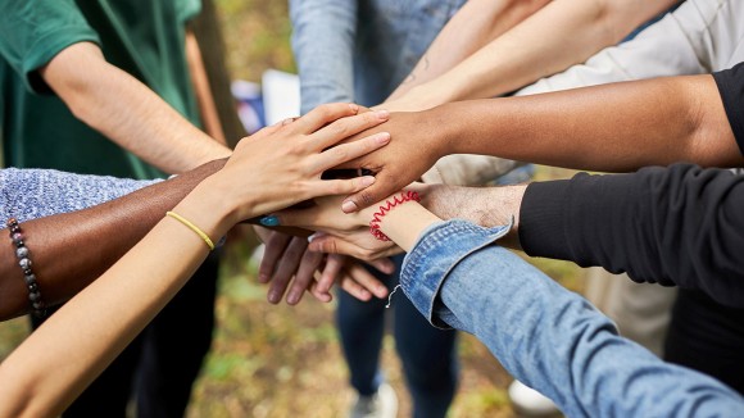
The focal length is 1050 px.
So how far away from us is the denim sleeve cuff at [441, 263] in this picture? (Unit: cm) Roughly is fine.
87cm

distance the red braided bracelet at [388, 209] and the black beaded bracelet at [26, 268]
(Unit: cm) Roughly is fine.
32cm

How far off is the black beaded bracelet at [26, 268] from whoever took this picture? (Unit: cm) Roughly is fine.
89cm

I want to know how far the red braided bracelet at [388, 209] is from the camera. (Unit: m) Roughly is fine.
0.98m

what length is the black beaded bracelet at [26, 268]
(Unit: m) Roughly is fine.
0.09m

